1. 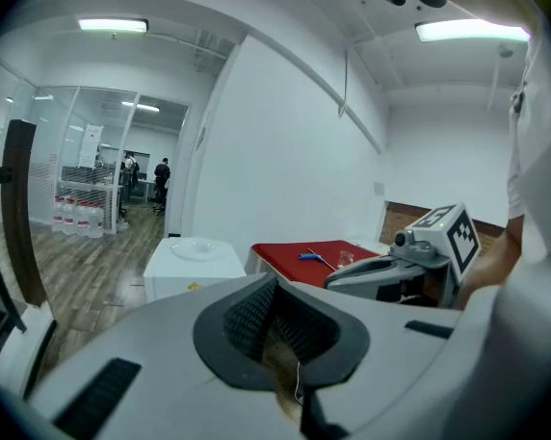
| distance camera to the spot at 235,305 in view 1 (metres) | 0.065 |
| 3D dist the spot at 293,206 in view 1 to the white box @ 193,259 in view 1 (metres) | 0.800 |
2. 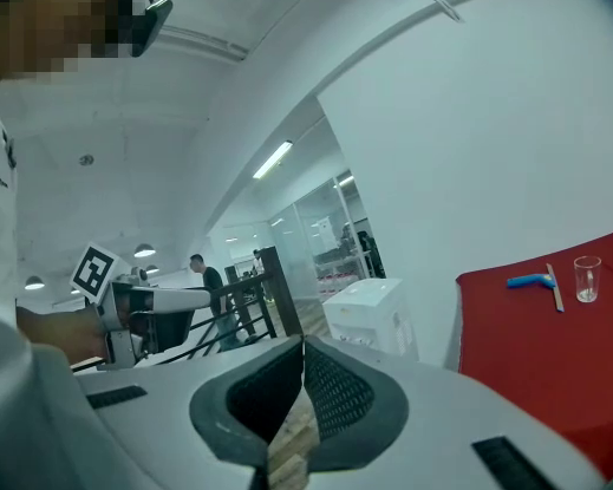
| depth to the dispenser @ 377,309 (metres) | 0.590 |
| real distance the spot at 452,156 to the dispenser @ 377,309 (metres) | 0.773 |
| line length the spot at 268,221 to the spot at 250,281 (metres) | 3.327 |
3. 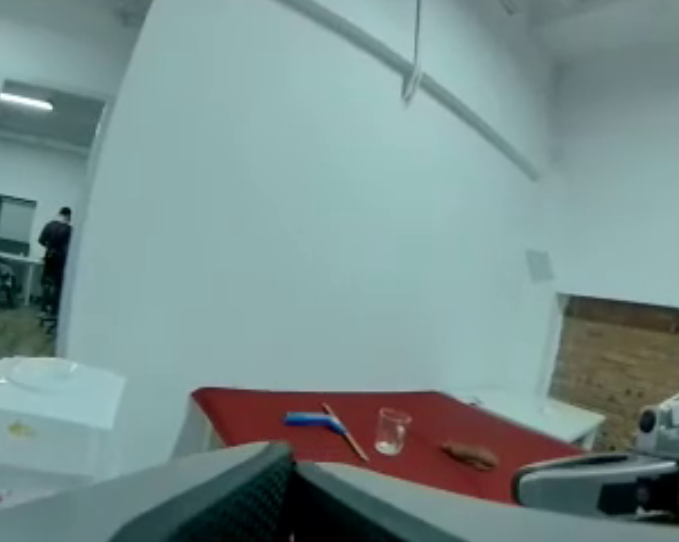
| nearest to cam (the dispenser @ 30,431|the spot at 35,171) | dispenser @ 30,431 |
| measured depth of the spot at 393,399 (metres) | 1.328 |
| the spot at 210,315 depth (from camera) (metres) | 0.984 |
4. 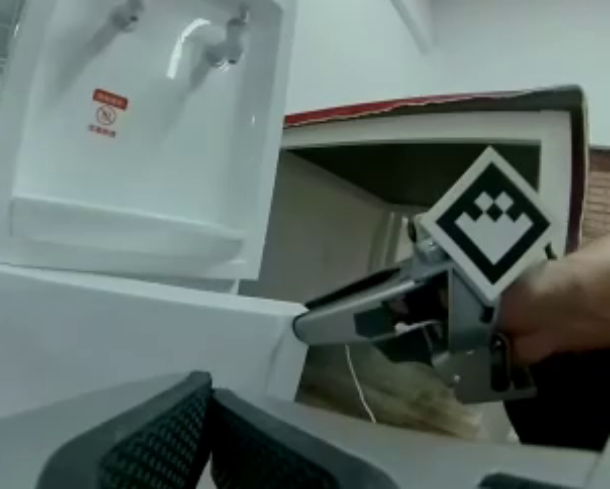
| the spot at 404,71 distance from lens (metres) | 2.020 |
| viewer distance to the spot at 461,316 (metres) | 0.199 |
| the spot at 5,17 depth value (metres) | 2.111 |
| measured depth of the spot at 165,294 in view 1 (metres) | 0.320 |
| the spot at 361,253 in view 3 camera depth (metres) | 1.316 |
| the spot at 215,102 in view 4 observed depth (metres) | 0.319 |
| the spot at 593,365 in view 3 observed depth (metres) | 1.940 |
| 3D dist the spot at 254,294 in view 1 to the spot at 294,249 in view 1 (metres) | 0.956 |
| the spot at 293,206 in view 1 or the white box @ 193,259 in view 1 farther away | spot at 293,206 in view 1 |
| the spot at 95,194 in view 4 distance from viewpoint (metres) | 0.233 |
